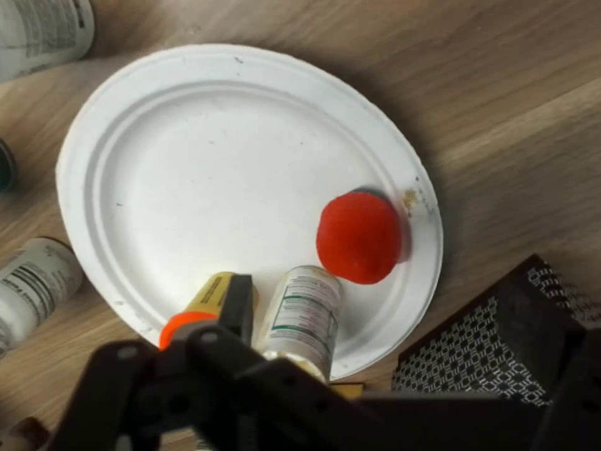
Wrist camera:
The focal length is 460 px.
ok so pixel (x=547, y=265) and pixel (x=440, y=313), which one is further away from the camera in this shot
pixel (x=440, y=313)
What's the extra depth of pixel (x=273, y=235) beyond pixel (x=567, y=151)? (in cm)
5.3 cm
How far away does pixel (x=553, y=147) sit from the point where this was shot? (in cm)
21.8 cm
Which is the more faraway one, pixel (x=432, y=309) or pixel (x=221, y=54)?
pixel (x=432, y=309)
